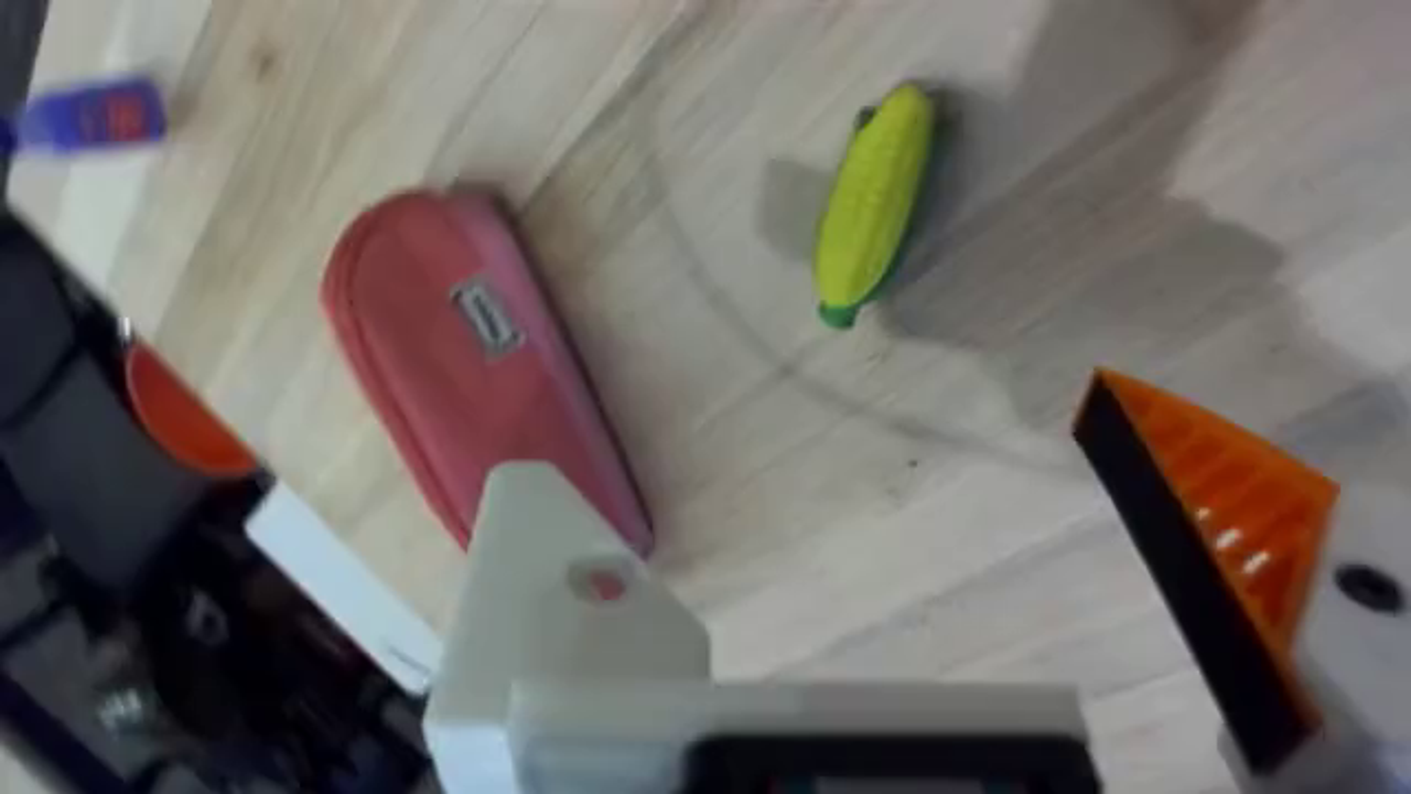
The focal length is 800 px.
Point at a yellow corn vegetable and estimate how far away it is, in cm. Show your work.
Location: (889, 151)
Edges: (831, 325), (911, 85)
Apparent size = √((911 − 831)² + (325 − 85)²) = 253 px
Physical size ≈ 9.4 cm
Depth = focal length × physical size ÷ apparent size = 800 × 9.4 ÷ 253 = 29.7 cm
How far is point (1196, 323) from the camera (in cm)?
30.6
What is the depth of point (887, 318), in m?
0.35
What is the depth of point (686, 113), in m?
0.35
